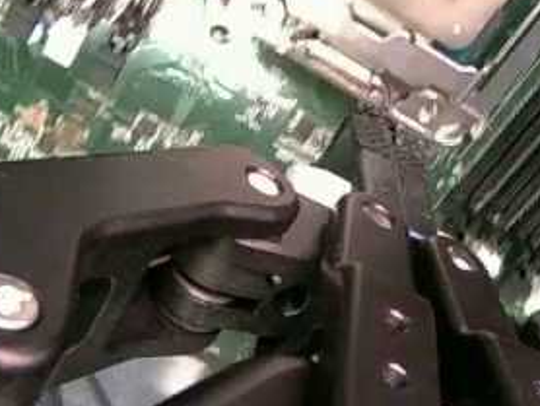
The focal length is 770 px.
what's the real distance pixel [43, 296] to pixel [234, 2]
119 millimeters
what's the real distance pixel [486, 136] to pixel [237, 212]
107 millimeters
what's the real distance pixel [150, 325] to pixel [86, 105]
106 millimeters
